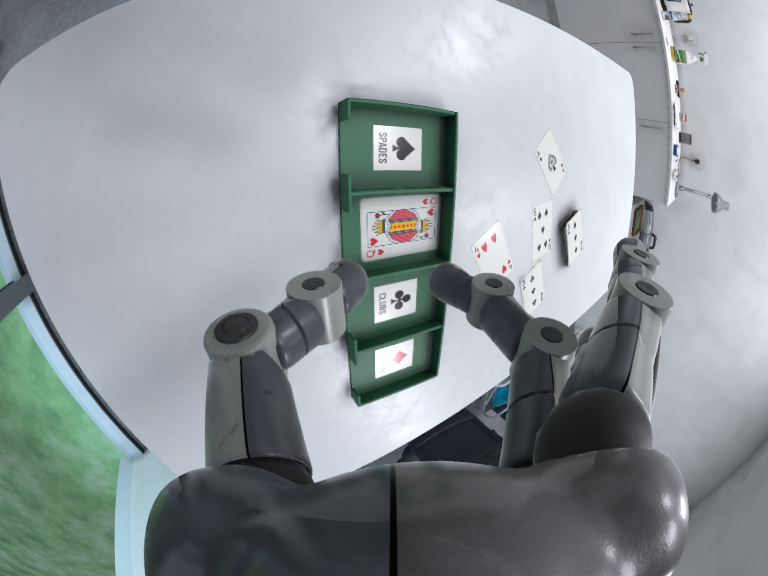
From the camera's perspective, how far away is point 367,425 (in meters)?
0.365

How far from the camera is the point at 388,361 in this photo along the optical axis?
334 mm

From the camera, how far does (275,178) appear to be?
0.684ft

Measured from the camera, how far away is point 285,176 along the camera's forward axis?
8.34 inches

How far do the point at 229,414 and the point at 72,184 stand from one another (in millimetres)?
226

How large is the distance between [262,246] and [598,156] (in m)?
0.591

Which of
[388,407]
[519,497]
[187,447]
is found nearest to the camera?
[519,497]

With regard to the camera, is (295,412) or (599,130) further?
(599,130)

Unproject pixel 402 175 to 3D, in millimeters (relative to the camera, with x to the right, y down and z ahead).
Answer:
(17, -102, 257)

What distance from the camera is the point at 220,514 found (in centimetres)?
3.0

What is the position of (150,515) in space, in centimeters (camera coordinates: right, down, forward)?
(-4.1, 4.0, 2.9)

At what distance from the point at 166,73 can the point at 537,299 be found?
0.556 m

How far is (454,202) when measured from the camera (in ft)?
0.903

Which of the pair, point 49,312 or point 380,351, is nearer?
point 49,312

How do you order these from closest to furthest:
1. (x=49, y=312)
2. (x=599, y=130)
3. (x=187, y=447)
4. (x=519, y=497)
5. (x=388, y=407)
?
(x=519, y=497) < (x=49, y=312) < (x=187, y=447) < (x=388, y=407) < (x=599, y=130)

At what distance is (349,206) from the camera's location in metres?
0.227

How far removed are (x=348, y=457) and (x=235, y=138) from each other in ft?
1.327

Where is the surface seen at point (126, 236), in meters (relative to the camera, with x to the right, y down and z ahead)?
(-0.193, -0.039, 0.163)

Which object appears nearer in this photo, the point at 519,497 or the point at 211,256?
the point at 519,497

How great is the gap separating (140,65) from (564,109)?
0.513 m

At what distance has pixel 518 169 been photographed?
331 millimetres

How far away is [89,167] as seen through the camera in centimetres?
12.8

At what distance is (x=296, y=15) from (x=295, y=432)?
27.2 cm
